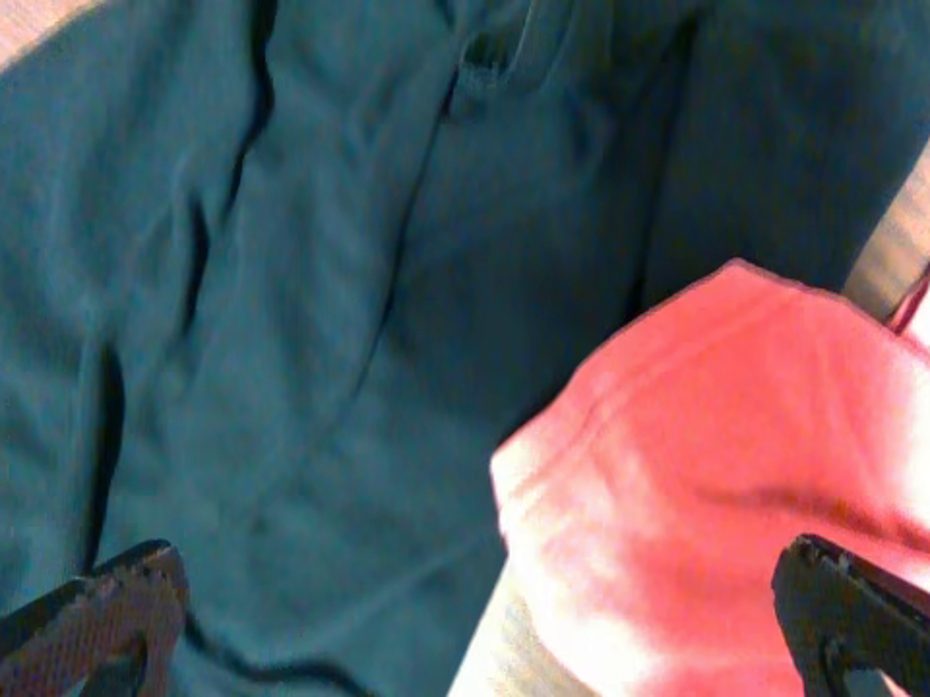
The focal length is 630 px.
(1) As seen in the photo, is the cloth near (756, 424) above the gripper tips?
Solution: yes
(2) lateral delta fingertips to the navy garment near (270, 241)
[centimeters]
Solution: left 6.5 centimeters
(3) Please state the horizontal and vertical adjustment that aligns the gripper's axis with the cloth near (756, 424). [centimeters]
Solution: right 8.8 centimeters and down 3.8 centimeters
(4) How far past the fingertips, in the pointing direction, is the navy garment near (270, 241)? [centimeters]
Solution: about 11.6 centimeters
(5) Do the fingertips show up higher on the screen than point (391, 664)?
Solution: yes
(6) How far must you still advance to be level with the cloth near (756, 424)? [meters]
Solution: about 0.099 meters
